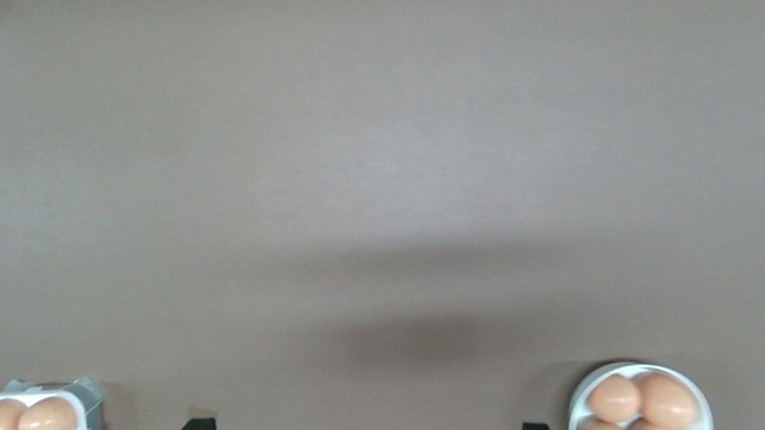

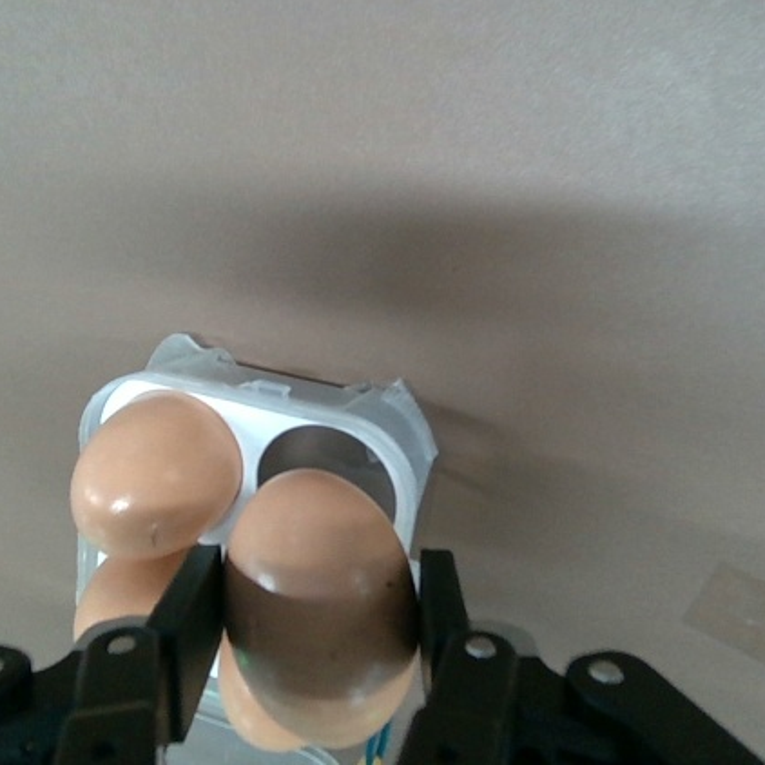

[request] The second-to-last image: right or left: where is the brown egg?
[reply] right
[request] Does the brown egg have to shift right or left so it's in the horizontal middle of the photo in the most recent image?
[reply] right
